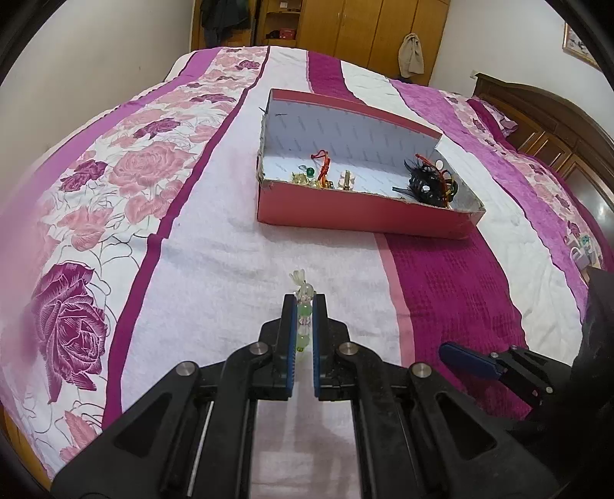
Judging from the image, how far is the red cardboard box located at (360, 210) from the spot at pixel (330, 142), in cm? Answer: 16.5
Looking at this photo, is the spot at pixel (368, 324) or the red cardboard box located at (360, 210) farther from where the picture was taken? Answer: red cardboard box located at (360, 210)
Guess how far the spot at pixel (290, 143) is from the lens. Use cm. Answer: 31.2
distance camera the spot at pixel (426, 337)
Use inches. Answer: 6.2
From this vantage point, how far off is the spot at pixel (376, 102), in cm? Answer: 76.5
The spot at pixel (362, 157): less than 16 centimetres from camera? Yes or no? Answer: No
